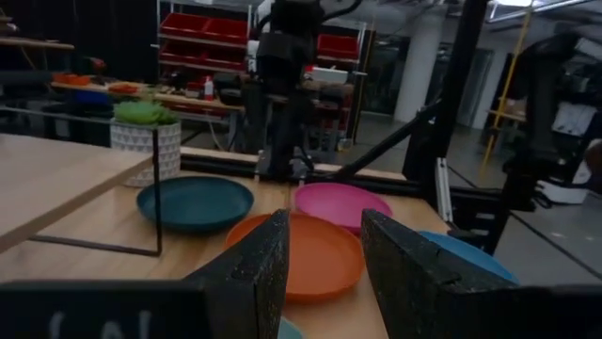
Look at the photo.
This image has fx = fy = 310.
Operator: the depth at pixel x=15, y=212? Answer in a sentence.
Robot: It's about 0.22 m away.
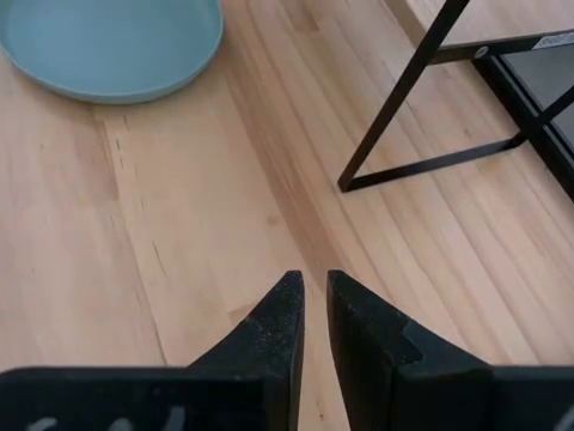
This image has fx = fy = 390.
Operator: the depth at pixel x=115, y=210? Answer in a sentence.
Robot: It's about 0.27 m away.
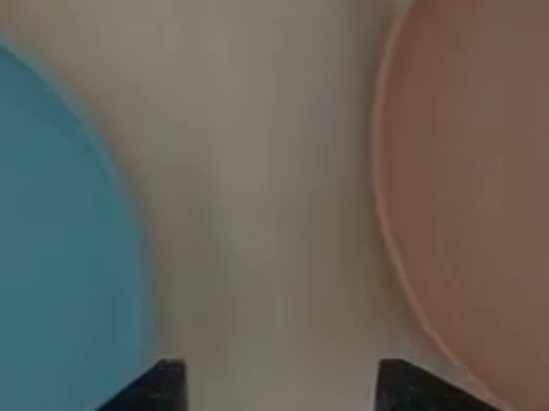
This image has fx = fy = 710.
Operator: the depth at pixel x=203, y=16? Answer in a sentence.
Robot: It's about 0.23 m away.
